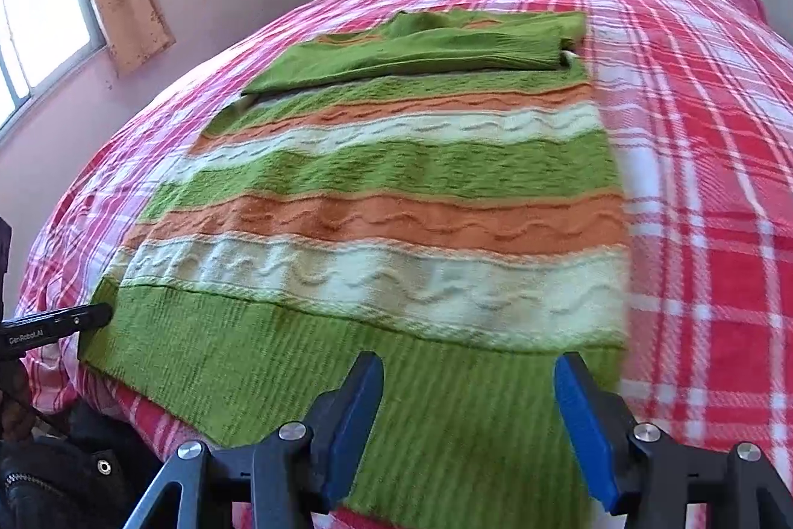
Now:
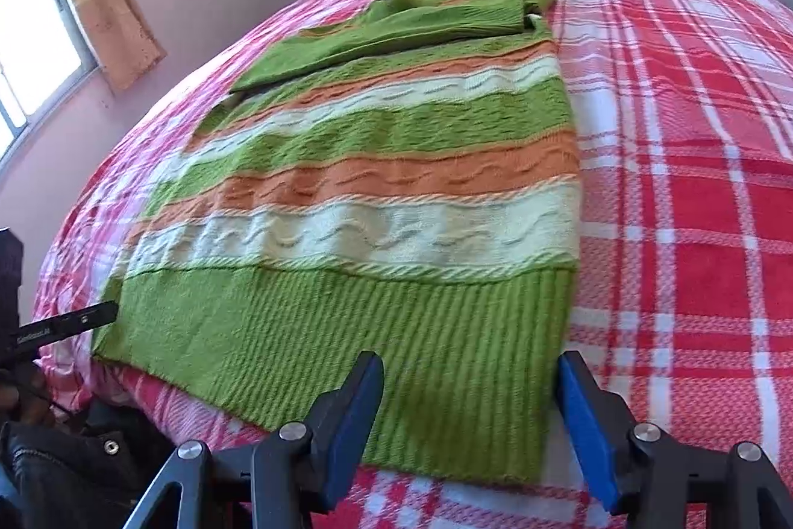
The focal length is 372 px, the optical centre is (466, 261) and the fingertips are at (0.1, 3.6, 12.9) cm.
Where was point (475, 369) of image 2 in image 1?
[526, 441]
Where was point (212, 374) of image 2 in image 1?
[225, 417]
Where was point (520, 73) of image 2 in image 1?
[561, 119]
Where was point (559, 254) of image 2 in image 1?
[611, 332]
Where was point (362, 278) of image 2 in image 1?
[400, 334]
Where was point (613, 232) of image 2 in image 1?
[655, 305]
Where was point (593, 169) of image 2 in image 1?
[638, 236]
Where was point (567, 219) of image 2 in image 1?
[619, 295]
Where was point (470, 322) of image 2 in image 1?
[519, 393]
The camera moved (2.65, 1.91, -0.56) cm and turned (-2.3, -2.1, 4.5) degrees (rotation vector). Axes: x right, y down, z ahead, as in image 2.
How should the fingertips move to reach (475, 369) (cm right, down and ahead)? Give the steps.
In image 1: (526, 441)
Lens distortion: too large to triangulate
Estimated depth ≈ 12.6 cm
Right of the camera = (x − centre x) × depth ÷ focal length = (475 − 466) × 12.6 ÷ 372 = 0.3 cm
Down from the camera = (y − centre y) × depth ÷ focal length = (369 − 261) × 12.6 ÷ 372 = 3.7 cm
From the fingertips = (right, down, depth) − fingertips = (0.3, 3.7, 12.6) − (0.1, 3.6, 12.9) = (0.2, 0.1, -0.3) cm
Between the fingers? yes
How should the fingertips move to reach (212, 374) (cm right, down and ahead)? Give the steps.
In image 1: (225, 417)
Lens distortion: too large to triangulate
Estimated depth ≈ 15.1 cm
Right of the camera ≈ -13.0 cm
Down from the camera ≈ 5.8 cm
From the fingertips = (right, down, depth) − fingertips = (-13.0, 5.8, 15.1) − (0.1, 3.6, 12.9) = (-13.1, 2.2, 2.2) cm
Between the fingers? no
